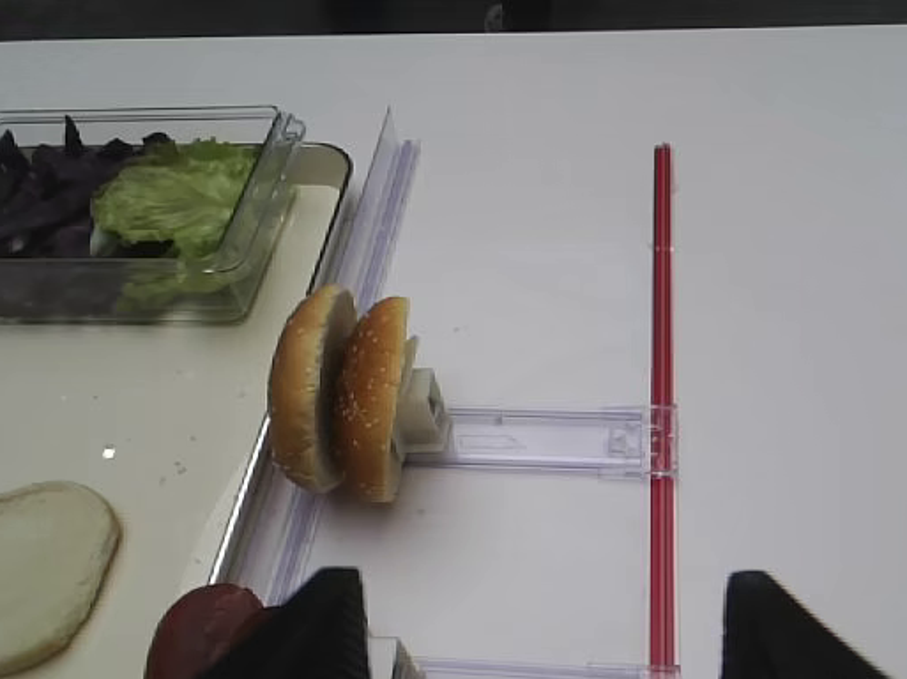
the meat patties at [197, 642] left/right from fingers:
left 4.8 in
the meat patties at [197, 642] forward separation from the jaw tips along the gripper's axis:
5.8 in
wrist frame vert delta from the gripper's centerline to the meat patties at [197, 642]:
down 4.9 in
